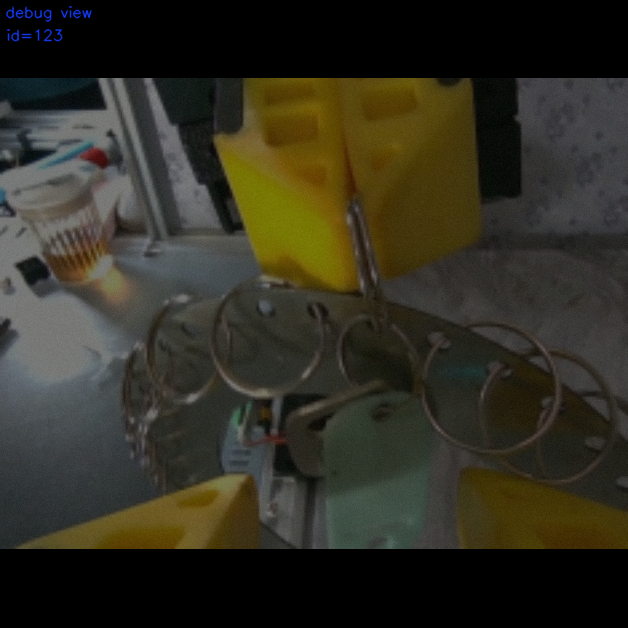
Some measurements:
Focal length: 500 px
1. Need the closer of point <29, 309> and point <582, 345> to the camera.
point <582, 345>
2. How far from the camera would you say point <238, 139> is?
9.5 cm
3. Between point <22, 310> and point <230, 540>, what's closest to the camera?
point <230, 540>
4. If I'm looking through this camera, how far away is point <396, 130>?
8.6 cm
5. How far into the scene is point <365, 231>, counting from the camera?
7.9 cm
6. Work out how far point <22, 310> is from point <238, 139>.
64.5 cm
